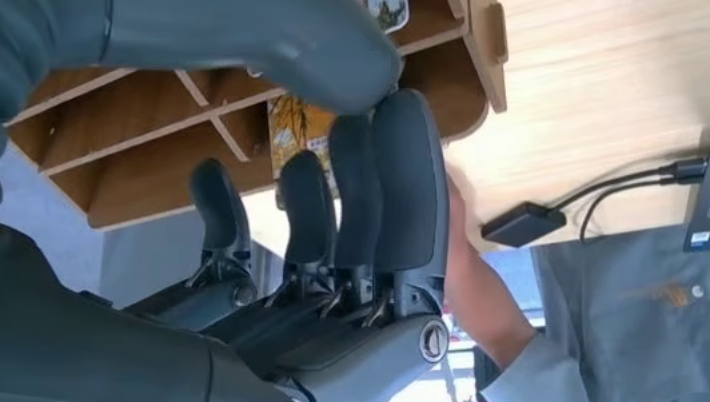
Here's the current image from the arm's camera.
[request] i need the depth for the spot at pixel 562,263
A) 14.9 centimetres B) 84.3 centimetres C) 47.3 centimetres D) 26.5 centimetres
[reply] B)
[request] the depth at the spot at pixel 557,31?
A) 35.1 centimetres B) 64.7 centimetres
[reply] A)
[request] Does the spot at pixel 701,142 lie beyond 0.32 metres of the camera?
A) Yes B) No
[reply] A)
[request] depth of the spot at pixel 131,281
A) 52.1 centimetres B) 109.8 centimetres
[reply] B)
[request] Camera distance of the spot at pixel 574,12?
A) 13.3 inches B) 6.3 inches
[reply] A)
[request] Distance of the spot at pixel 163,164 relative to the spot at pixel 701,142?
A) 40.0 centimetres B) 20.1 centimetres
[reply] A)
